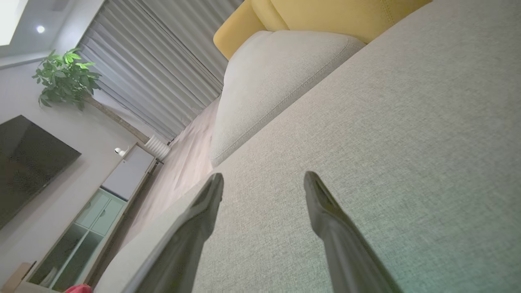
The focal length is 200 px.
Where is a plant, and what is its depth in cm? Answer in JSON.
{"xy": [65, 77], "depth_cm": 248.0}
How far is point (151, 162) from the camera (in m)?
2.882
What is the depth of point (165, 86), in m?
3.493
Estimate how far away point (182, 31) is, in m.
3.066
